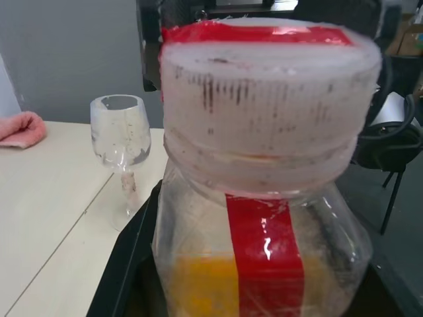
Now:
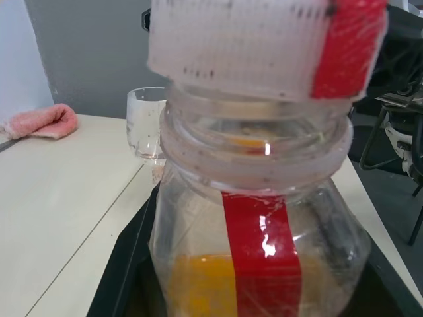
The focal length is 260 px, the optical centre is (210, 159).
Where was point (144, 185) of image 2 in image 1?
[115, 192]
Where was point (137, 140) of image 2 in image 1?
[103, 149]
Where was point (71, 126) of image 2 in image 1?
[39, 134]
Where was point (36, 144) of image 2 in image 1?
[1, 153]
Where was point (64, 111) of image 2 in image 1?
[31, 119]
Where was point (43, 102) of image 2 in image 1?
[8, 110]
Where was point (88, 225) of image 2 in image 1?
[57, 236]
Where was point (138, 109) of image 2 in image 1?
[102, 118]
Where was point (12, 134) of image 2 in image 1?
out of view
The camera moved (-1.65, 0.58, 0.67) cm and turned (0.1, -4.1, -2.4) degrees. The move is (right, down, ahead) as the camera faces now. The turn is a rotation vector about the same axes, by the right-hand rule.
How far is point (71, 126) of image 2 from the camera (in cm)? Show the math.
Same point in image 1: (39, 134)
Lens distortion: small
Corrected for the turn = (39, 134) rotated by (-0.1, 4.1, 2.4) degrees = (66, 129)
Disparity in x = 66 - 71 = -5 px, too small to triangulate
Estimated depth ≈ 54.9 cm
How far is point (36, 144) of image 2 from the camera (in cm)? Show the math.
Same point in image 1: (1, 153)
Lens distortion: small
Corrected for the turn = (1, 153) rotated by (-0.1, 4.1, 2.4) degrees = (30, 146)
Disparity in x = 30 - 36 = -6 px, too small to triangulate
Estimated depth ≈ 51.7 cm
